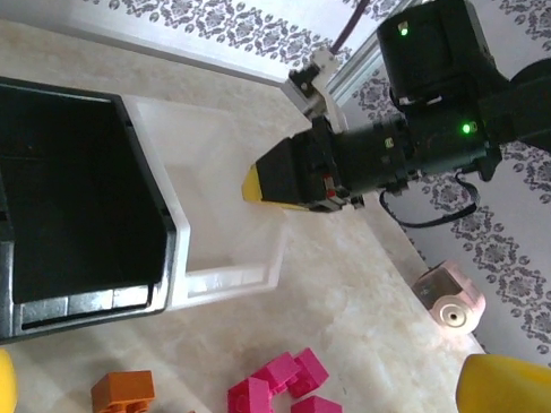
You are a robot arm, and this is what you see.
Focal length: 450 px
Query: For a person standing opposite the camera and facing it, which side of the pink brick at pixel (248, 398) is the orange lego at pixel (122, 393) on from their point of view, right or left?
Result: right
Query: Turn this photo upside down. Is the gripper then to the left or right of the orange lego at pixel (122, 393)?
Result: left
